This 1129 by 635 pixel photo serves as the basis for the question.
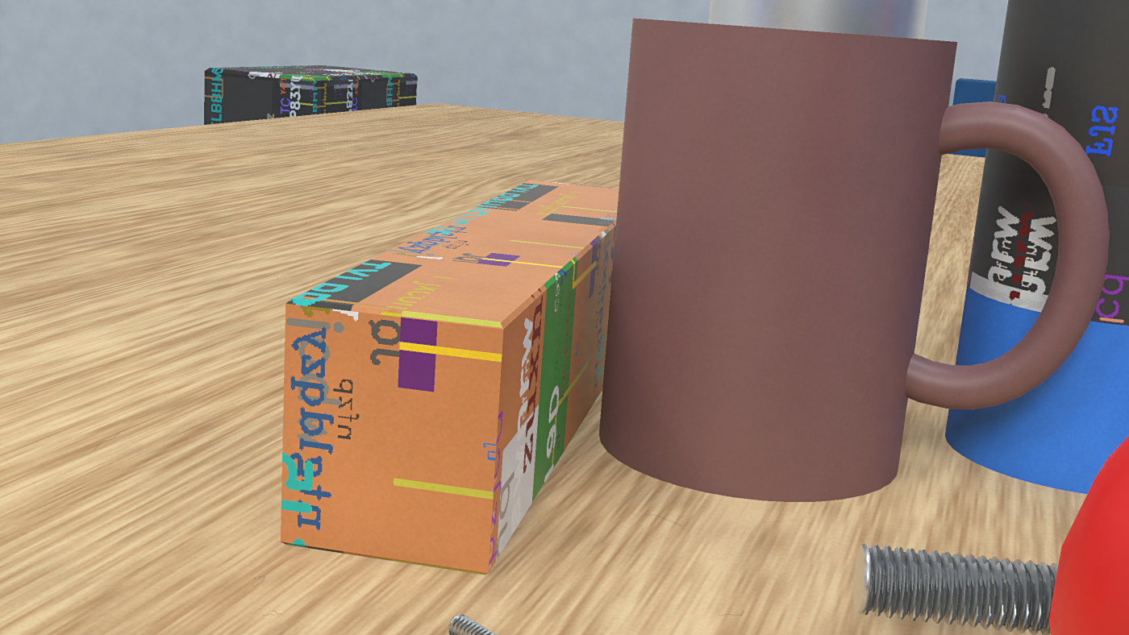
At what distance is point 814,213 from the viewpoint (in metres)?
0.260

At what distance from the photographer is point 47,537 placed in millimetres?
231

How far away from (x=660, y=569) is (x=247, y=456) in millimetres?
98

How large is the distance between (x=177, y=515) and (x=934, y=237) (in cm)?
50.0

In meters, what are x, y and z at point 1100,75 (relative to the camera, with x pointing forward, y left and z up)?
(0.276, -0.115, 0.052)

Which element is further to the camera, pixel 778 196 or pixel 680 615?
pixel 778 196

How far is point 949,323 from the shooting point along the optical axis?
1.511 ft

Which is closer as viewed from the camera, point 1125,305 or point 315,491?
point 315,491

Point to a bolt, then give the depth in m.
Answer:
(954, 588), 0.205 m

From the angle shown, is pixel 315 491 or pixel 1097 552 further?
pixel 315 491

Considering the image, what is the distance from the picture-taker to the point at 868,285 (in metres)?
0.267

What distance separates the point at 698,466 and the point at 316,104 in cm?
131.4

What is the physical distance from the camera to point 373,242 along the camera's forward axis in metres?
0.534

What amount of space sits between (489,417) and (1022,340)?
127 millimetres

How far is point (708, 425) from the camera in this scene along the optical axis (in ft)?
0.897

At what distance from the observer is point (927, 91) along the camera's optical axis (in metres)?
0.264

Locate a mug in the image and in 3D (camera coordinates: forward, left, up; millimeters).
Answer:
(806,256), at (262, -49, 12)

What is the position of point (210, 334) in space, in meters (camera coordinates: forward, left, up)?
(0.373, 0.103, -0.005)

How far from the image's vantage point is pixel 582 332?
300 millimetres
